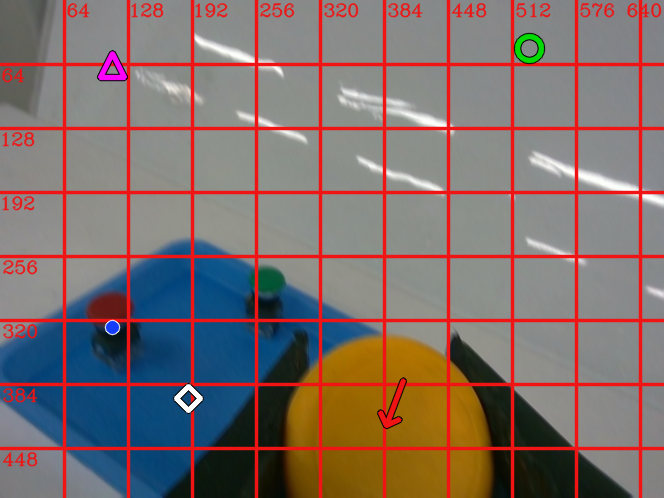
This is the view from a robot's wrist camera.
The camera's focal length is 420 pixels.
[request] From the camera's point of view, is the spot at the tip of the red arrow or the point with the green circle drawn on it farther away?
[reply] the point with the green circle drawn on it
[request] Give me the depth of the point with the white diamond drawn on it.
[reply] around 39.3 cm
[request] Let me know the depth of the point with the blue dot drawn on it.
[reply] around 36.6 cm
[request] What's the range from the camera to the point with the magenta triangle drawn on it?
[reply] around 72.5 cm
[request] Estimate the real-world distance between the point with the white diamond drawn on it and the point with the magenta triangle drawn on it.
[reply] around 63.0 cm
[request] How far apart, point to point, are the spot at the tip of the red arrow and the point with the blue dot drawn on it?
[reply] around 36.0 cm
